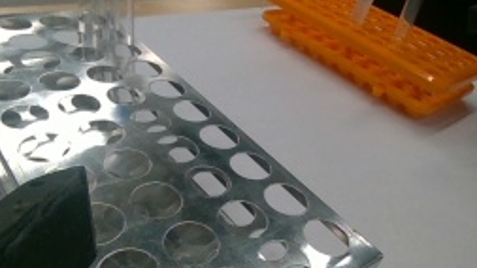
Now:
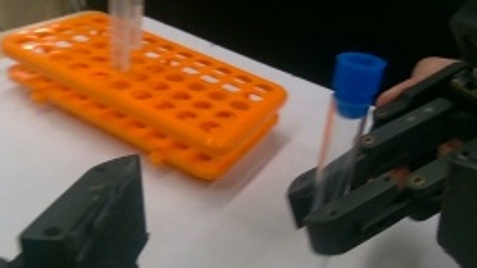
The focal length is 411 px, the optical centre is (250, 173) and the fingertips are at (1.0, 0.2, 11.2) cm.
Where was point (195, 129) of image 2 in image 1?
[419, 70]
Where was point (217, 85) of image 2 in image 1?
[430, 49]
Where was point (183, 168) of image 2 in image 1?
[399, 103]
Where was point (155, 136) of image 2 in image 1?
[382, 74]
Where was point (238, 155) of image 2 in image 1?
[443, 103]
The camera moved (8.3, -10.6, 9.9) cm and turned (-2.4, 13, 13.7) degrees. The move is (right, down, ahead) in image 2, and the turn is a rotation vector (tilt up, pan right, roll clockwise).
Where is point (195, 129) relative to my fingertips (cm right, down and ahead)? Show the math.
Match in image 1: (419, 70)
Lens distortion: small
Corrected for the turn = (419, 70) rotated by (2.4, -13, -13.7) degrees = (291, 33)
Disparity in x = 291 - 195 = 96 px
Pixels from centre = 291 - 250 = 41 px
Depth = (focal length * move right - pixels from centre * move ahead) / disparity = (411 * 8.3 - 41 * 9.9) / 96 = (3411.3 - 405.9) / 96 = 3005.4 / 96 = 31.3 cm
Right of the camera = (x - centre x) * depth / focal length = (195 - 250) * 31.3 / 411 = -4.2 cm
Down from the camera = (y - centre y) * depth / focal length = (129 - 173) * 31.3 / 411 = -3.4 cm
From the fingertips = (right, down, depth) - fingertips = (-4.2, -3.4, 31.3) - (1.0, 0.2, 11.2) = (-5.2, -3.6, 20.1) cm
Between the fingers? no
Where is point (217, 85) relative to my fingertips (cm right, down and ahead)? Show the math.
Match in image 1: (430, 49)
Lens distortion: small
Corrected for the turn = (430, 49) rotated by (2.4, -13, -13.7) degrees = (296, 11)
Disparity in x = 296 - 217 = 79 px
Pixels from centre = 296 - 250 = 46 px
Depth = (focal length * move right - pixels from centre * move ahead) / disparity = (411 * 8.3 - 46 * 9.9) / 79 = (3411.3 - 455.4) / 79 = 2955.9 / 79 = 37.4 cm
Right of the camera = (x - centre x) * depth / focal length = (217 - 250) * 37.4 / 411 = -3.0 cm
Down from the camera = (y - centre y) * depth / focal length = (85 - 173) * 37.4 / 411 = -8.0 cm
From the fingertips = (right, down, depth) - fingertips = (-3.0, -8.0, 37.4) - (1.0, 0.2, 11.2) = (-4.0, -8.2, 26.2) cm
Between the fingers? no
